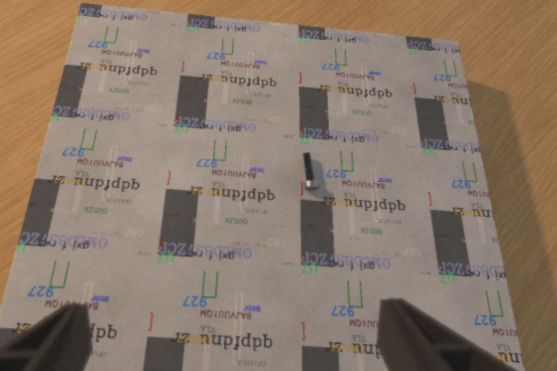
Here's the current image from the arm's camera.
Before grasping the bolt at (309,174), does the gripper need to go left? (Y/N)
N
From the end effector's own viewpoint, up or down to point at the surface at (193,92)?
up
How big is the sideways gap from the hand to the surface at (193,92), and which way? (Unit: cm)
2.1 left
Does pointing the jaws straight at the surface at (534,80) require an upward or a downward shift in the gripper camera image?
up
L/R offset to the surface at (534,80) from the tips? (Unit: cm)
20.6 right
